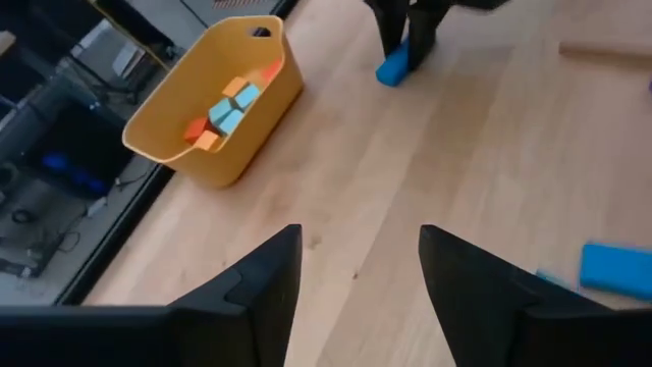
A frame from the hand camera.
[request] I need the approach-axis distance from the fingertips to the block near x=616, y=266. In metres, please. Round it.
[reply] 0.06 m from the fingertips.
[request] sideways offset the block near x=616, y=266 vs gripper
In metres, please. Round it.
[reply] 0.15 m to the right, more or less.
